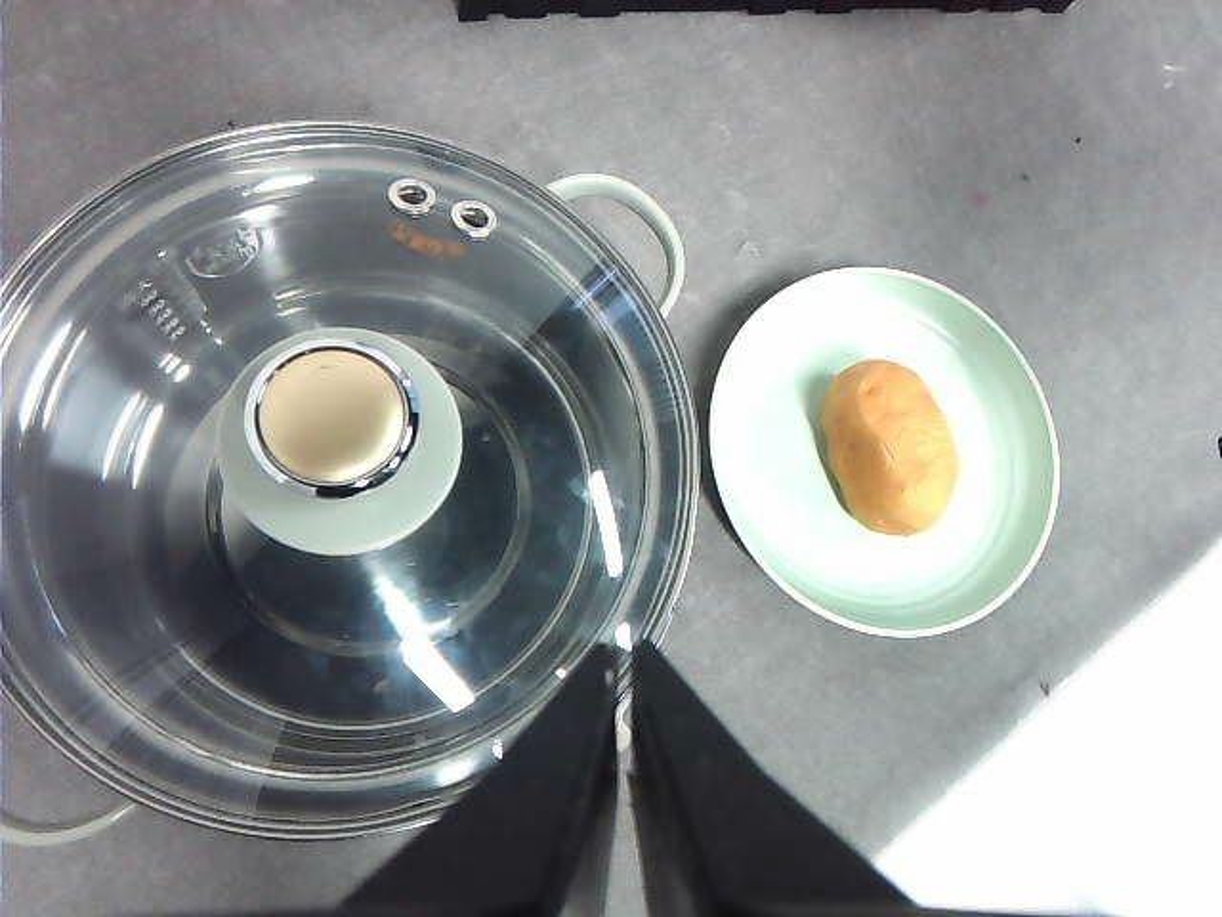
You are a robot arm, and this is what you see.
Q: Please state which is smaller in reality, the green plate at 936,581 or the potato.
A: potato
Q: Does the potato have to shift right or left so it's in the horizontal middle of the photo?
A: left
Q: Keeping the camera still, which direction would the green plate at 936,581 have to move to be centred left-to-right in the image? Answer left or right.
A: left
